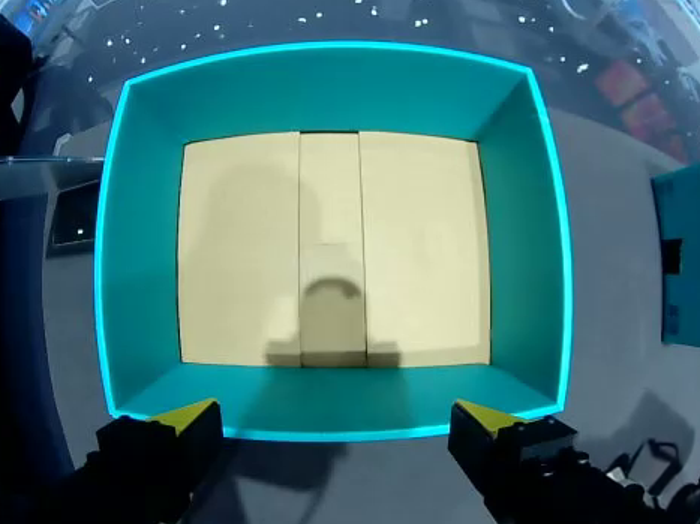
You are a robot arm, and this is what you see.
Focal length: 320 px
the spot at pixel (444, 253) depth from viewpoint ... 33.7 centimeters
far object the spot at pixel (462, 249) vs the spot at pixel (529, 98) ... the spot at pixel (462, 249)
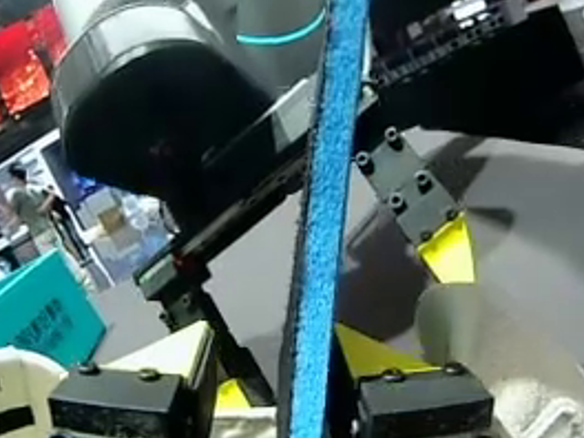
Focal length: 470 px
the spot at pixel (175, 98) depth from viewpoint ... 15.7 centimeters
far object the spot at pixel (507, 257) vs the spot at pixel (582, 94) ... the spot at pixel (582, 94)
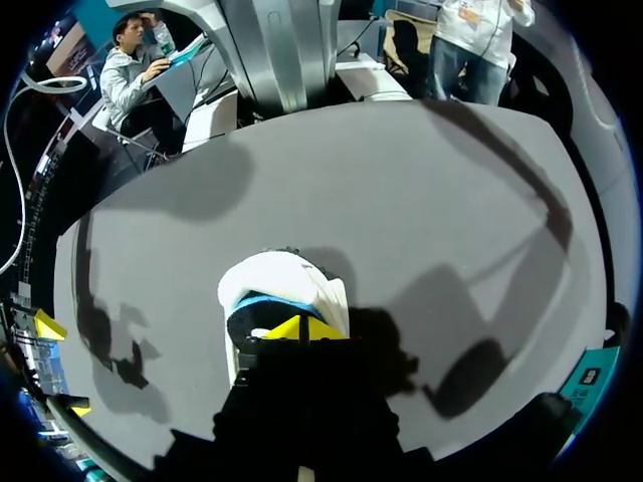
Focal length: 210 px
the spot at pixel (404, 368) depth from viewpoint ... 17.0 centimeters
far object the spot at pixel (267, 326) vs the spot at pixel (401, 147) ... the spot at pixel (401, 147)
